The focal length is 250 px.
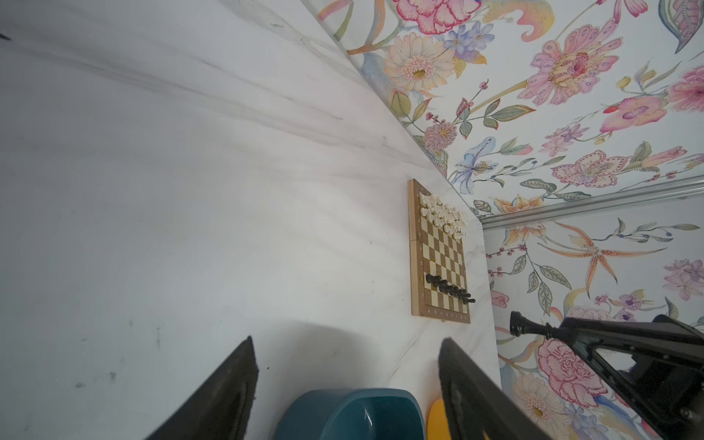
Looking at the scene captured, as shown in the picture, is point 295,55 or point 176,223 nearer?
point 176,223

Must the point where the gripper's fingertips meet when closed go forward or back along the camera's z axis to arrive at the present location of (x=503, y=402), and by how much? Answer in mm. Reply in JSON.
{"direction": "back", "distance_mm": 30}

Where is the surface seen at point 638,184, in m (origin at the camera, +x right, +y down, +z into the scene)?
(0.796, -0.075, 0.679)

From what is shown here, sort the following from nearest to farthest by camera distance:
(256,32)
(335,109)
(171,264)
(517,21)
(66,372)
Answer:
(66,372) < (171,264) < (256,32) < (335,109) < (517,21)

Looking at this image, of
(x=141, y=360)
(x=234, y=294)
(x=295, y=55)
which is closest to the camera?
(x=141, y=360)

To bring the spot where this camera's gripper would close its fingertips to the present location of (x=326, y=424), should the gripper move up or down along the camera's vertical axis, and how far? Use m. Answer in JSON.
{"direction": "down", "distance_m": 0.089}

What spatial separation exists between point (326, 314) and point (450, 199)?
1.689ft

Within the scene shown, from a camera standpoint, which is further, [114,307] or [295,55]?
[295,55]

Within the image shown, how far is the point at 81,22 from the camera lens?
0.561 feet

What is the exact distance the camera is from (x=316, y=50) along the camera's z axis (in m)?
0.36

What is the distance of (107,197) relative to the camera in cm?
16.2

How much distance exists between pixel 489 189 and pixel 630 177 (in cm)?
33.2

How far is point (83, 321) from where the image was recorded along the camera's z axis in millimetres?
144

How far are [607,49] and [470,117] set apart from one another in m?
0.23

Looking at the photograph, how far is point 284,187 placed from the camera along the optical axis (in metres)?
0.27

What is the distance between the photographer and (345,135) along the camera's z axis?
0.38 m

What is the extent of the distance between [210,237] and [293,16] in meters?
0.31

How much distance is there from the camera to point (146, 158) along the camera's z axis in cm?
18.3

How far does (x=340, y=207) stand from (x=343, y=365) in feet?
0.58

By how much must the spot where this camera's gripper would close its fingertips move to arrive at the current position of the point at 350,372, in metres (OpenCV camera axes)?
(0.003, 0.121, 0.193)

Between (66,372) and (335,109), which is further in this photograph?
(335,109)

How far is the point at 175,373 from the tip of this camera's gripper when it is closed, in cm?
15.0

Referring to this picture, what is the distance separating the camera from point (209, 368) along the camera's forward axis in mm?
185

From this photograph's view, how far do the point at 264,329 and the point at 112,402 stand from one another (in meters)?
0.10

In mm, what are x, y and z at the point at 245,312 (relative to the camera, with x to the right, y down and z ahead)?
(-89, 80, 213)

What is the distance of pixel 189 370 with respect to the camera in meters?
0.18

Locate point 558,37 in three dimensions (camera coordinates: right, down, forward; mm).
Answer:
(356, -280, 419)
